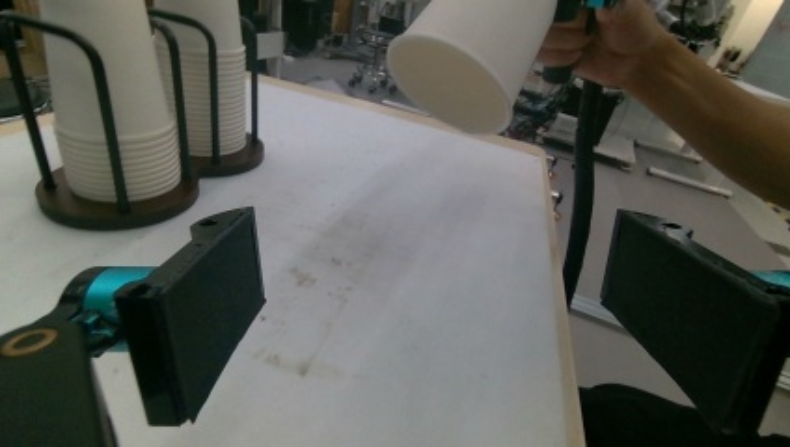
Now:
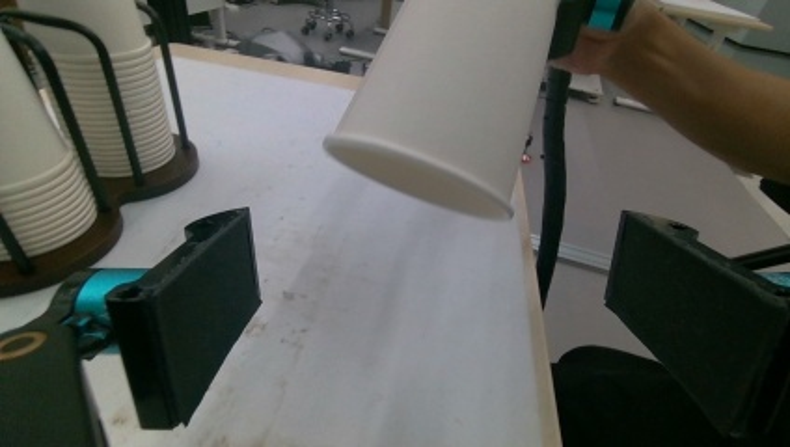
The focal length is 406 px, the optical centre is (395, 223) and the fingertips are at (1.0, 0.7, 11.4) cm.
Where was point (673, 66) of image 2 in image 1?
[689, 86]
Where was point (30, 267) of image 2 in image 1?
[127, 208]
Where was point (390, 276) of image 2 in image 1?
[425, 254]
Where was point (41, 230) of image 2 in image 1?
[141, 179]
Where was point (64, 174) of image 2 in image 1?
[165, 137]
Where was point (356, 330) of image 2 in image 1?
[395, 294]
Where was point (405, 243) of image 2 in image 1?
[440, 234]
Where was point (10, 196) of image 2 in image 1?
[125, 145]
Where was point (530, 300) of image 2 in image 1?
[554, 284]
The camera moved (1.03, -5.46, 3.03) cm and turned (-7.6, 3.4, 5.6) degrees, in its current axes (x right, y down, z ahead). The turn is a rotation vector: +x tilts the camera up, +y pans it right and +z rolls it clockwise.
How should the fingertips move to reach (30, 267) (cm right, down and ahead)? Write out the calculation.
Match in image 1: (127, 208)
Lens distortion: small
With the camera's turn undone = (127, 208) rotated by (7.6, -3.4, -5.6) degrees = (85, 181)
Shift in y = 181 - 267 = -86 px
Pixels from centre = 181 - 223 = -42 px
Depth = (focal length × move down - pixels from centre × move ahead) / shift = (406 × (-5.46) - (-42) × 3.03) / (-86) = (-2216.76 - (-127.26)) / (-86) = -2089.5 / (-86) = 24.3 cm
Right of the camera ≈ -22.1 cm
Down from the camera ≈ 2.6 cm
Offset = (right, down, depth) - fingertips = (-22.1, 2.6, 24.3) - (1.0, 0.7, 11.4) = (-23.1, 1.9, 12.9) cm
Between the fingers? no
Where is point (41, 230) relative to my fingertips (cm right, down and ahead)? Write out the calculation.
Match in image 1: (141, 179)
Lens distortion: small
With the camera's turn undone = (141, 179) rotated by (7.6, -3.4, -5.6) degrees = (95, 149)
Shift in y = 149 - 230 = -81 px
Pixels from centre = 149 - 223 = -74 px
Depth = (focal length × move down - pixels from centre × move ahead) / shift = (406 × (-5.46) - (-74) × 3.03) / (-81) = (-2216.76 - (-224.22)) / (-81) = -1992.54 / (-81) = 24.6 cm
Right of the camera ≈ -21.7 cm
Down from the camera ≈ 0.4 cm
Offset = (right, down, depth) - fingertips = (-21.7, 0.4, 24.6) - (1.0, 0.7, 11.4) = (-22.7, -0.3, 13.2) cm
Between the fingers? no
